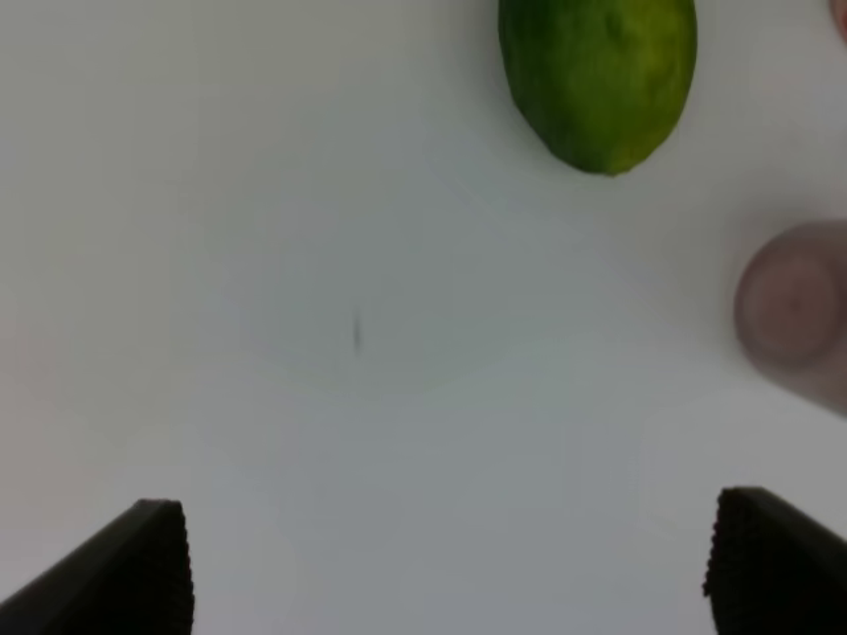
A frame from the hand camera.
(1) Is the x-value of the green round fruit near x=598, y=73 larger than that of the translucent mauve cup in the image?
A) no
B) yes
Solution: A
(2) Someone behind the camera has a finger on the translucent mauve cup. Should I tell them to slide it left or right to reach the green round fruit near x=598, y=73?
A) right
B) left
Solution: B
